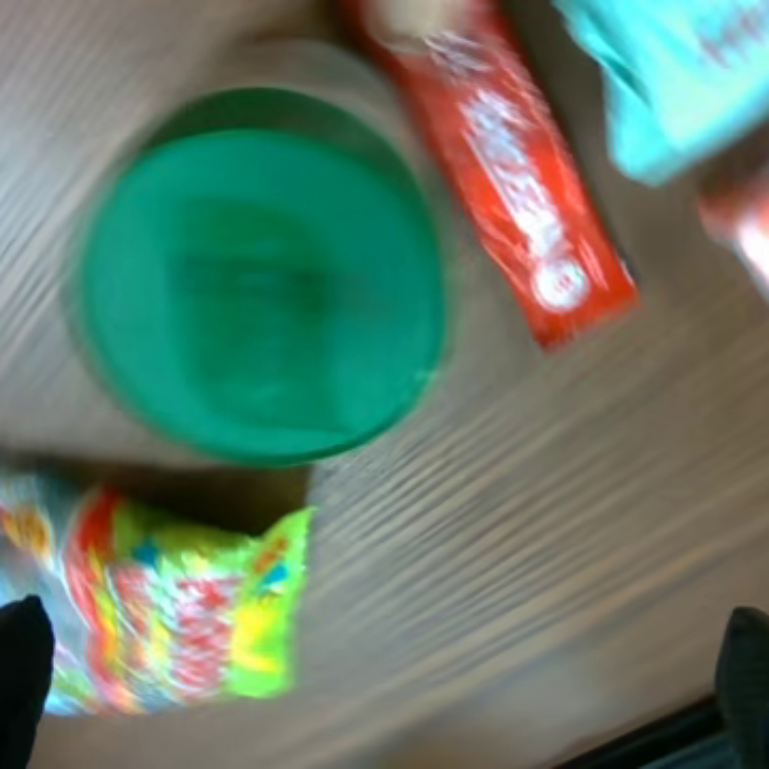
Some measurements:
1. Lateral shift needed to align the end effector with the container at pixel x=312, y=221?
2.0 cm left.
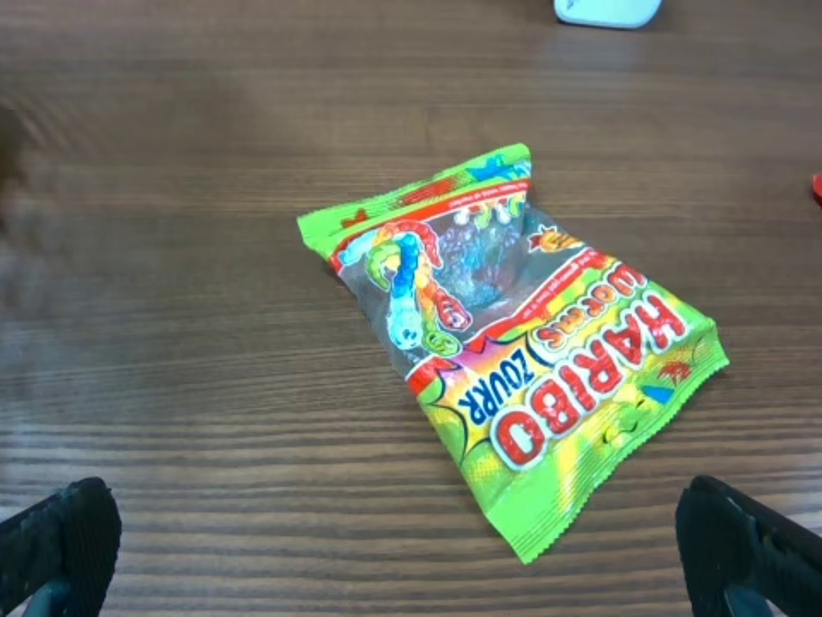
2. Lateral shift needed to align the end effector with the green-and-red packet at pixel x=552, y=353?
6.5 cm right.
